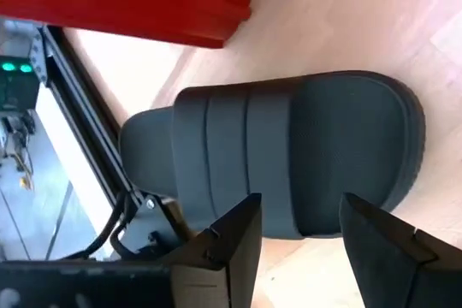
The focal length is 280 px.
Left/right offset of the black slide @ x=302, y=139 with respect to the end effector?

Right: 0.3 inches

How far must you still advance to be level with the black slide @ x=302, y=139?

Around 1.8 inches

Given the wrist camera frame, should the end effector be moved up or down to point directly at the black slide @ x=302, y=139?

Up

